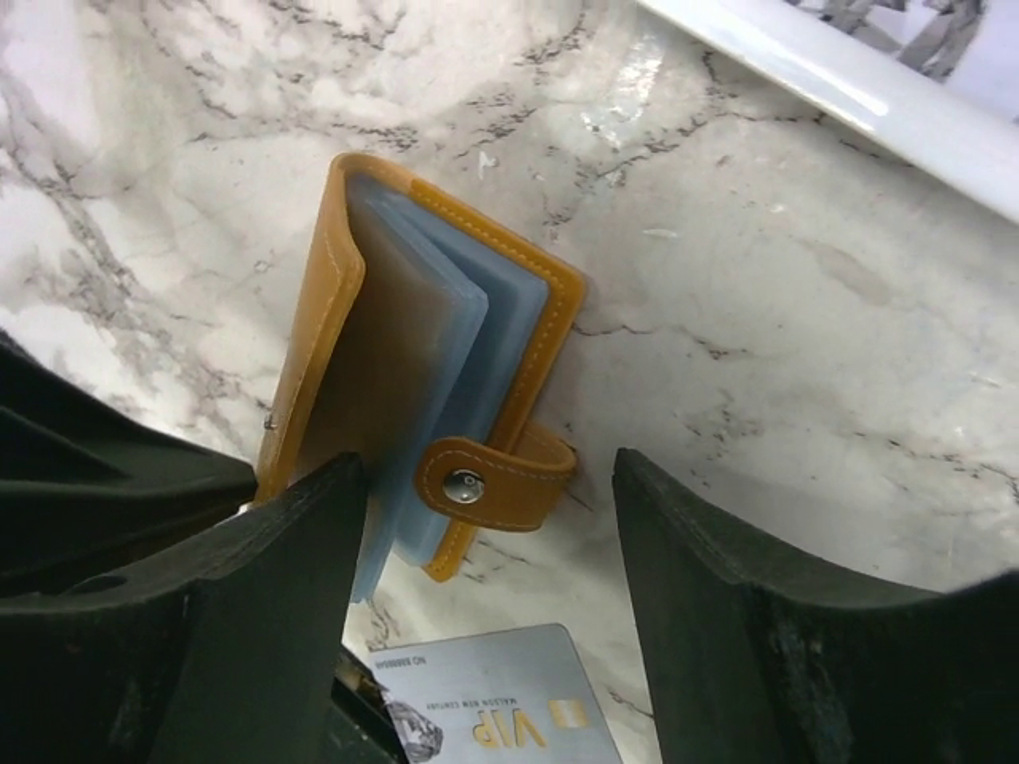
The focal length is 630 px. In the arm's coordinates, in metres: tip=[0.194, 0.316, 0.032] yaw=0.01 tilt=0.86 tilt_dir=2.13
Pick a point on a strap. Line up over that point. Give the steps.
Strap: at (521, 481)
Where the gripper would land: (488, 468)
Offset right in the picture ≈ 0.010 m
Offset up in the picture ≈ -0.001 m
Picture right, in the arm's axes = (cos(yaw), sin(yaw)) = (cos(0.01), sin(0.01)) = (1.000, 0.010)
Picture up, in the arm's axes = (-sin(yaw), cos(yaw)) = (-0.010, 1.000)
Move = offset right × picture right + offset up × picture up = 0.010 × (1.000, 0.010) + (-0.001) × (-0.010, 1.000) = (0.010, -0.001) m
Target = tip + move = (0.194, 0.316) + (0.010, -0.001) = (0.204, 0.315) m
Length of the move = √(0.010² + (-0.001)²) = 0.010 m
Lined up already (within 0.02 m)? 0.010 < 0.02, so yes
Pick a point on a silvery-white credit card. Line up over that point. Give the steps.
Silvery-white credit card: at (500, 699)
Where the gripper would land: (488, 468)
Offset right in the picture ≈ -0.014 m
Offset up in the picture ≈ -0.082 m
Picture right, in the arm's axes = (cos(yaw), sin(yaw)) = (cos(0.01), sin(0.01)) = (1.000, 0.010)
Picture up, in the arm's axes = (-sin(yaw), cos(yaw)) = (-0.010, 1.000)
Move = offset right × picture right + offset up × picture up = -0.014 × (1.000, 0.010) + (-0.082) × (-0.010, 1.000) = (-0.013, -0.082) m
Target = tip + move = (0.194, 0.316) + (-0.013, -0.082) = (0.181, 0.234) m
Length of the move = √((-0.013)² + (-0.082)²) = 0.083 m
Lined up already (within 0.02 m)? 0.083 ≥ 0.02, so no
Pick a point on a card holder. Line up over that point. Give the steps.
Card holder: at (433, 319)
Where the gripper would land: (488, 468)
Offset right in the picture ≈ 0.001 m
Offset up in the picture ≈ 0.037 m
Picture right, in the arm's axes = (cos(yaw), sin(yaw)) = (cos(0.01), sin(0.01)) = (1.000, 0.010)
Picture up, in the arm's axes = (-sin(yaw), cos(yaw)) = (-0.010, 1.000)
Move = offset right × picture right + offset up × picture up = 0.001 × (1.000, 0.010) + 0.037 × (-0.010, 1.000) = (0.001, 0.037) m
Target = tip + move = (0.194, 0.316) + (0.001, 0.037) = (0.195, 0.353) m
Length of the move = √(0.001² + 0.037²) = 0.037 m
Lined up already (within 0.02 m)? 0.037 ≥ 0.02, so no
